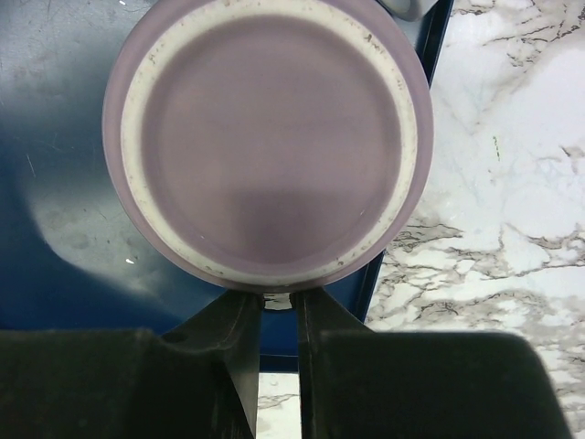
In this image, which is closer: the surface at x=78, y=236 or the surface at x=473, y=391?
the surface at x=473, y=391
Camera-to-dark blue rectangular tray at x=64, y=229 range?
0.179 m
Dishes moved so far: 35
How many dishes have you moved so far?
35 dishes
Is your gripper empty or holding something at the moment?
It is holding a round purple dish by its edge.
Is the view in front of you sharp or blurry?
Mostly sharp
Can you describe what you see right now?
I see the underside of a round, dull purple dish with a pale unglazed ring, held by my dark gripper above a dark blue tray on a white marble-patterned surface.
